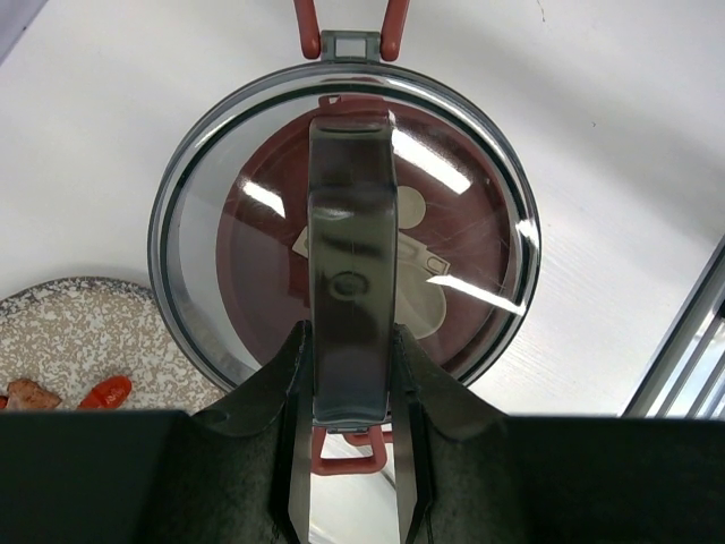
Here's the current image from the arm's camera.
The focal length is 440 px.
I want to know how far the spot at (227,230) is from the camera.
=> 159 millimetres
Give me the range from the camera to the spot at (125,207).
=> 420 millimetres
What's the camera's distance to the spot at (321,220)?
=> 109 millimetres
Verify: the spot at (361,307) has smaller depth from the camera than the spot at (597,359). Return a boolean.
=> true
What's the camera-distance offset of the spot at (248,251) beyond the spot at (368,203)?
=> 56 millimetres
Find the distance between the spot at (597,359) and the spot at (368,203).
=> 440 millimetres
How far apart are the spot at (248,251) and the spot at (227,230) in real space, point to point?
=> 11 millimetres
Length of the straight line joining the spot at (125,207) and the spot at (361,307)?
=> 387 millimetres
